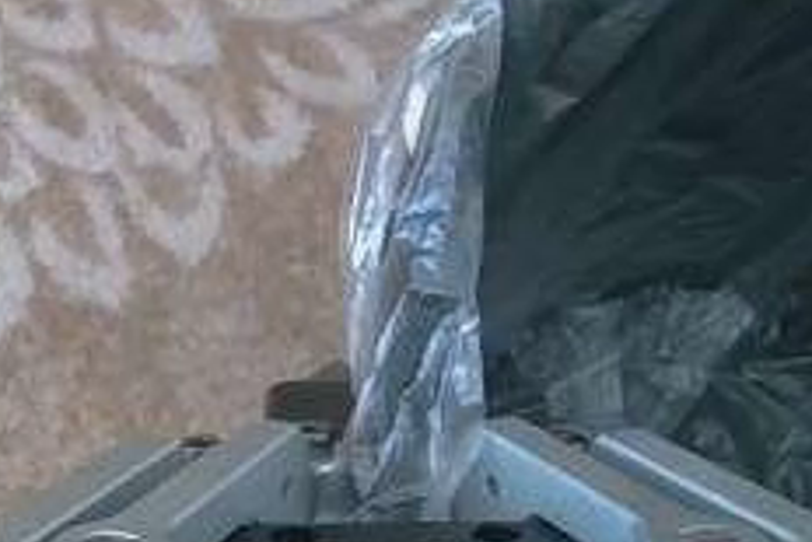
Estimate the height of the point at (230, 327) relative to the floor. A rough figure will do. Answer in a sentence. Measured up from the floor, the point at (230, 327) is at 0cm.
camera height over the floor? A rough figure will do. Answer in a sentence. The lens's height over the floor is 49cm.
